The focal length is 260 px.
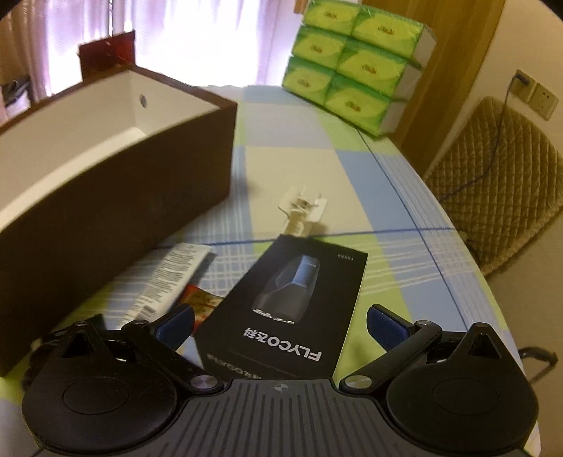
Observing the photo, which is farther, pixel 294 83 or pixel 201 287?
pixel 294 83

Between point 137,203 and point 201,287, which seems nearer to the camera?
point 137,203

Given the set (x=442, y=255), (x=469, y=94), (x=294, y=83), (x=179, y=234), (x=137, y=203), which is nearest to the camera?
(x=137, y=203)

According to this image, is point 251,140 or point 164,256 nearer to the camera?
point 164,256

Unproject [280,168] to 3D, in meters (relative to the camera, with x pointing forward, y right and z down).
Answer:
(0.348, 0.001, -0.099)

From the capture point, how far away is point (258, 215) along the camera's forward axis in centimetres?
29.1

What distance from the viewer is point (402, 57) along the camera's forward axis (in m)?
0.333

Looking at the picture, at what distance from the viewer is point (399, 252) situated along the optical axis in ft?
0.956

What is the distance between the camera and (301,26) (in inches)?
16.89

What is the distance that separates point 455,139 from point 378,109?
48.4 cm

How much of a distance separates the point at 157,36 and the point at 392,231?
1.397 metres

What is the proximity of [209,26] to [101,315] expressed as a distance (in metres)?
1.372

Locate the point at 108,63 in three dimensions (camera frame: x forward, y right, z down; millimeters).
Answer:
(274, -274, -283)

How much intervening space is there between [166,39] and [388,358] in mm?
1492

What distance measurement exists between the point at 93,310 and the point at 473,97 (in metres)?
1.081

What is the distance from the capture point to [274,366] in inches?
4.76

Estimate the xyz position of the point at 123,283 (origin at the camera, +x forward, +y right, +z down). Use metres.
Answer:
(0.213, -0.148, 0.039)

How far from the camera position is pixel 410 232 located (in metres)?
0.316

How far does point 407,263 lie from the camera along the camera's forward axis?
0.283 m

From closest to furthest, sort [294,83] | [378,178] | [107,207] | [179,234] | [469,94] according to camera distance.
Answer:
[107,207], [179,234], [378,178], [294,83], [469,94]

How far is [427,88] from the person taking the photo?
0.609 m

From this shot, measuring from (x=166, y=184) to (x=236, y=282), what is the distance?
0.107 metres

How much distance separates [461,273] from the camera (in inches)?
11.34
